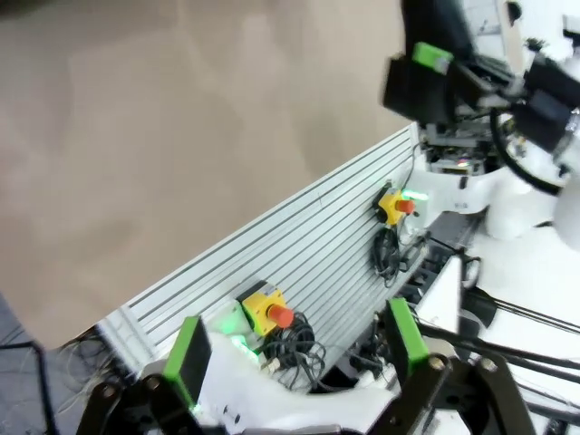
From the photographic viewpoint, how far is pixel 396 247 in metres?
1.00

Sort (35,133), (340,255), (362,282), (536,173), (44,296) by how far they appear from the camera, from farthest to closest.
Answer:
(536,173), (362,282), (340,255), (44,296), (35,133)

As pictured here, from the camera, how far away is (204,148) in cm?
38.6

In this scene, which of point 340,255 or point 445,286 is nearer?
point 340,255

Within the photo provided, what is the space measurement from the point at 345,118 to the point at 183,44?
1.050ft

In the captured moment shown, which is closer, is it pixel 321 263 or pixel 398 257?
pixel 321 263

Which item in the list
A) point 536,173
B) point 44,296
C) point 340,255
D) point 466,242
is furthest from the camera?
point 466,242

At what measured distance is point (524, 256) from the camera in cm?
288.3

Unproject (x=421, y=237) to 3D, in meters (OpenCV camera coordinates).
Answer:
(0.482, 0.056, 1.157)

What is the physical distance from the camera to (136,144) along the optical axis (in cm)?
32.5

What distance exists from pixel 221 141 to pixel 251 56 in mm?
127

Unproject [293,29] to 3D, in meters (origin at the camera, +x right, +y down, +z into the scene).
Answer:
(0.002, -0.295, 0.444)

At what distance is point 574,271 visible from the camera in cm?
240.1

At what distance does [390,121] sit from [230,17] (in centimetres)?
42.2

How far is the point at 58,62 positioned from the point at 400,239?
101.7cm

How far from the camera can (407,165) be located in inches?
40.12

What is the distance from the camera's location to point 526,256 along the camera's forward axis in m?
2.87

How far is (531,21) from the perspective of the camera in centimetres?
236.0

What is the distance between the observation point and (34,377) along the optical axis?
0.91 metres

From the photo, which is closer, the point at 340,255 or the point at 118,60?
the point at 118,60

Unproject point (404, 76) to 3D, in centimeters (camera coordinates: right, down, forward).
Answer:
(13.2, -17.1, 34.4)

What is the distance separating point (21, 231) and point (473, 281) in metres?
3.26

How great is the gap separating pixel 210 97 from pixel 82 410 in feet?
4.70
